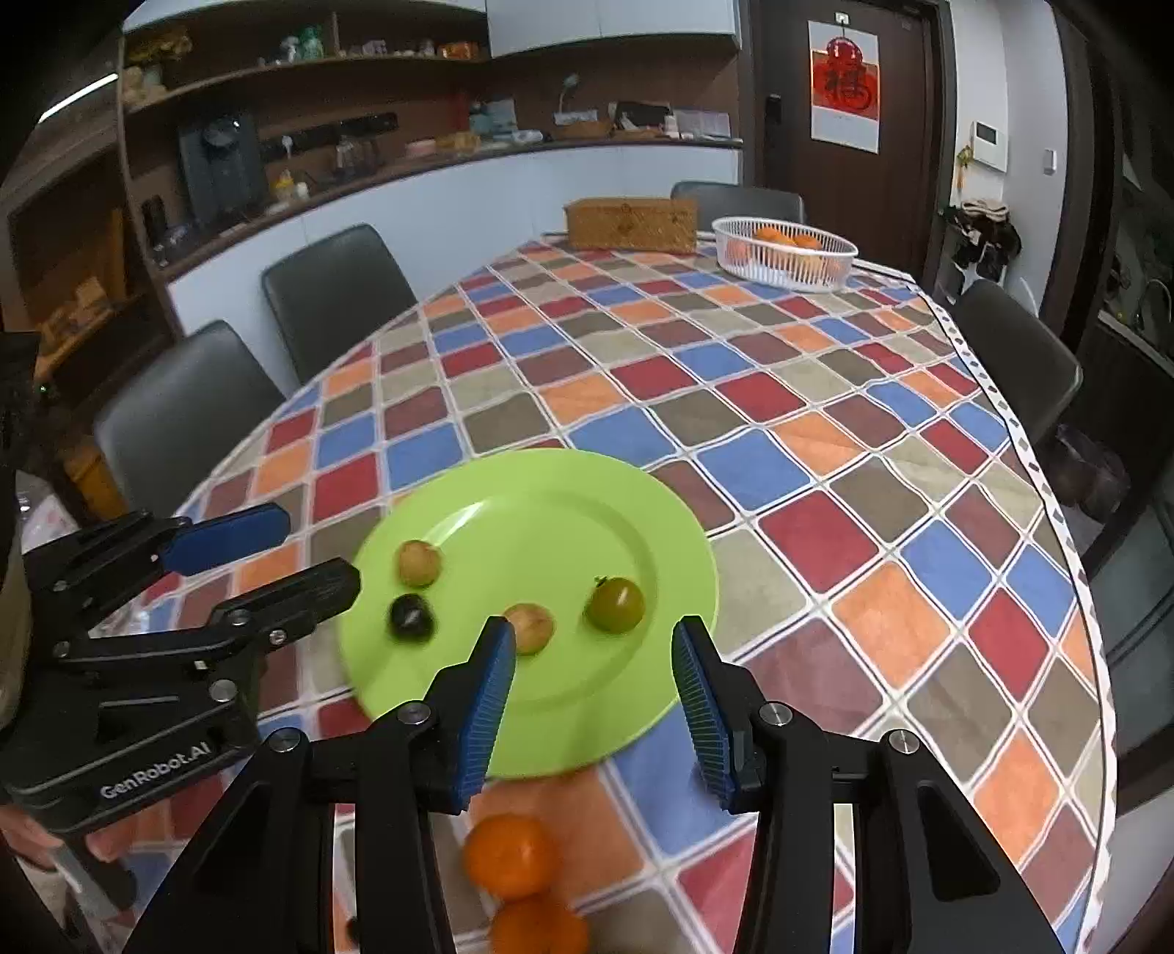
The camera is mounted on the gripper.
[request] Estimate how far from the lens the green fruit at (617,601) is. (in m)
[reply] 0.226 m
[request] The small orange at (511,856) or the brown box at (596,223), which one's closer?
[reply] The small orange
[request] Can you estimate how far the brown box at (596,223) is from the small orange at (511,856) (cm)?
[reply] 92.7 cm
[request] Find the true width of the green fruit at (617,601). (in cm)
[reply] 2.8 cm
